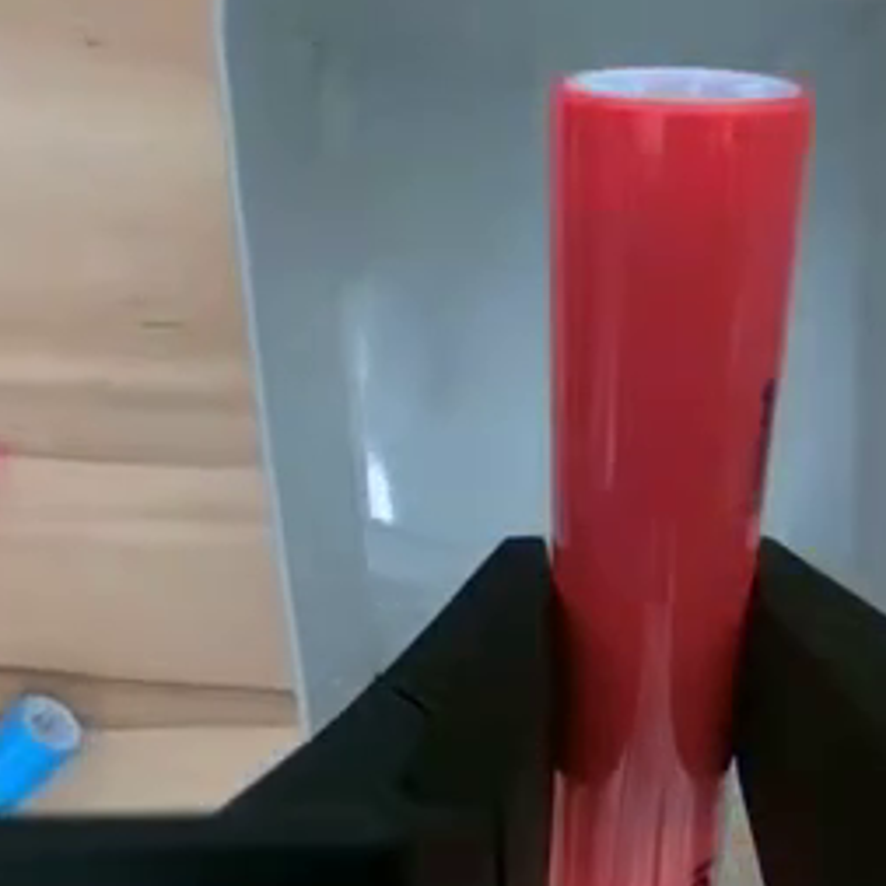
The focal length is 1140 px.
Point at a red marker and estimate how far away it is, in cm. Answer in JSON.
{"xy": [681, 428], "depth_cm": 7.9}
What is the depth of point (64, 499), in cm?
26.4
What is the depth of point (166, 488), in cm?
26.7
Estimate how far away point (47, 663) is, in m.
0.275
